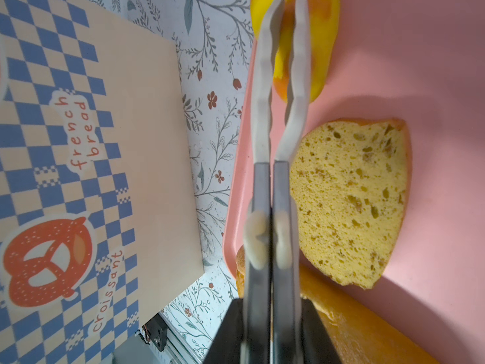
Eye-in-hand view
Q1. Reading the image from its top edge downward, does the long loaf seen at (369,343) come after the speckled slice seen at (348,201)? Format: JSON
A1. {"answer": "yes"}

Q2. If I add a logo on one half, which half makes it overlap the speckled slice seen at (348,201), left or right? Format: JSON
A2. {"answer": "right"}

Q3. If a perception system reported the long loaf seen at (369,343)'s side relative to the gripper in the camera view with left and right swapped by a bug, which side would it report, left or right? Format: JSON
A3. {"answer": "left"}

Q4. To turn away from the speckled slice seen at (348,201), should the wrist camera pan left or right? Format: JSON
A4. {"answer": "left"}

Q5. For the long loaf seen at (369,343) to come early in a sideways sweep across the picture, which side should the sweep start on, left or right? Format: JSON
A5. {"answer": "right"}

